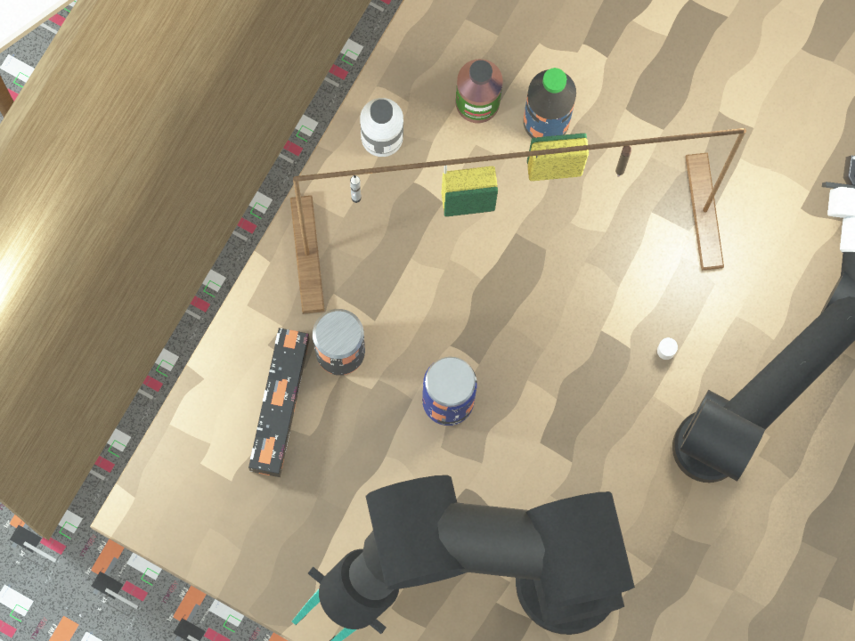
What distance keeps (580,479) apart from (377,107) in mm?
558

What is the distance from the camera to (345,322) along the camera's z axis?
315.3 cm

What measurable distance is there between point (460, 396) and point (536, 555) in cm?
36.6

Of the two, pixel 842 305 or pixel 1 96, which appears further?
pixel 1 96

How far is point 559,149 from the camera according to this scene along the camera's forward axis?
292.4cm

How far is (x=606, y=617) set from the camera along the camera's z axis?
3.200 metres

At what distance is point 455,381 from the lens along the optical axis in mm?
3115

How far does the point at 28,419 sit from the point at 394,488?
2.888 ft

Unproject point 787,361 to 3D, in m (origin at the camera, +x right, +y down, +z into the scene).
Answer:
(0.447, 0.051, 3.046)

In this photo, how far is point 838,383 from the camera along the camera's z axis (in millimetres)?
3268

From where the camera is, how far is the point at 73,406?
3771 mm

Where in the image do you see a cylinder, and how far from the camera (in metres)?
[667,348], 3.248 metres

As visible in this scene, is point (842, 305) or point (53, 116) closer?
point (53, 116)

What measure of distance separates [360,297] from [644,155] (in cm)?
43.3

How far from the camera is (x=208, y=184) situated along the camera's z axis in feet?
12.662

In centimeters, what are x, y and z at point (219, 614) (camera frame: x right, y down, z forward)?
(-34.8, 49.3, 410.7)

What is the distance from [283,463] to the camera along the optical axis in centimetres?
323.8

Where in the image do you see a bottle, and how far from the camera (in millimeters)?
(381, 126), 3227 millimeters
